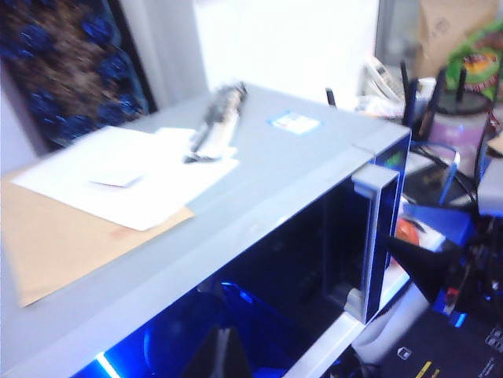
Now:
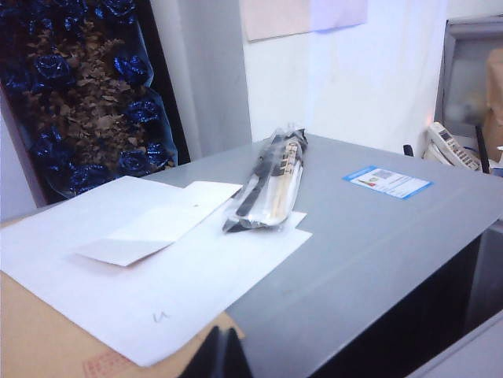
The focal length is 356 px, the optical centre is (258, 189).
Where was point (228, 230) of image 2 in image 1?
[185, 161]
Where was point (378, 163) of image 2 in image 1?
[293, 108]
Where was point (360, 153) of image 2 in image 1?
[283, 100]
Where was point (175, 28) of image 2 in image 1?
out of view
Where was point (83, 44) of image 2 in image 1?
[54, 11]
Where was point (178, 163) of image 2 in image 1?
[147, 110]
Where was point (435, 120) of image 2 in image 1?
[374, 56]
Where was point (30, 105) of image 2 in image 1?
[18, 69]
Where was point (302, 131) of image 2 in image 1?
[242, 83]
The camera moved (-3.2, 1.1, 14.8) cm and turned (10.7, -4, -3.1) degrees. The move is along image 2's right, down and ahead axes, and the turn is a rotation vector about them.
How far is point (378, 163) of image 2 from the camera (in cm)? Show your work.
Match in image 1: (293, 108)
Lens distortion: small
Without the rotation = (293, 108) rotated by (-10.7, 4, 3.1) degrees = (320, 178)
Shift in x = 320 - 378 = -58 px
Pixels from centre = 320 - 258 = 62 px
Depth = (focal length * move right - pixels from centre * move ahead) / shift = (356 * (-3.2) - 62 * 14.8) / (-58) = (-1139.2 - 917.6) / (-58) = -2056.8 / (-58) = 35.5 cm
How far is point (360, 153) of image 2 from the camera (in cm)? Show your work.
Match in image 1: (283, 100)
Lens distortion: small
Without the rotation = (283, 100) rotated by (-10.7, 4, 3.1) degrees = (310, 170)
Shift in x = 310 - 360 = -50 px
Pixels from centre = 310 - 258 = 52 px
Depth = (focal length * move right - pixels from centre * move ahead) / shift = (356 * (-3.2) - 52 * 14.8) / (-50) = (-1139.2 - 769.6) / (-50) = -1908.8 / (-50) = 38.2 cm
